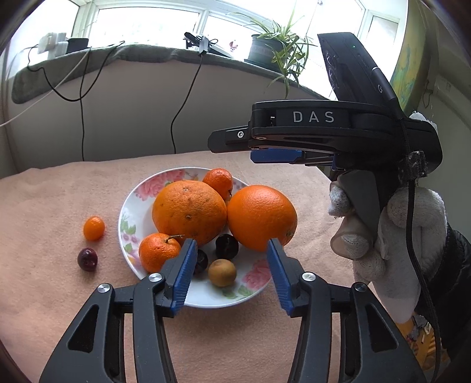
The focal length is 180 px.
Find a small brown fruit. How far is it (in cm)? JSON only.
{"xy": [222, 272], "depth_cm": 14.1}
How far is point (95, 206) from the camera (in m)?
0.18
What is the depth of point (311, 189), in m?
0.35
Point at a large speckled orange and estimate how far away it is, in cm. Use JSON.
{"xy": [189, 212], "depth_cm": 15.0}
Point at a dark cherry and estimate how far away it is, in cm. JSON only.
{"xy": [87, 259], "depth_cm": 12.2}
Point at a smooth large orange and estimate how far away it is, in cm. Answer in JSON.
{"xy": [261, 217], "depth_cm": 14.9}
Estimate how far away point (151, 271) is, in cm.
12.3
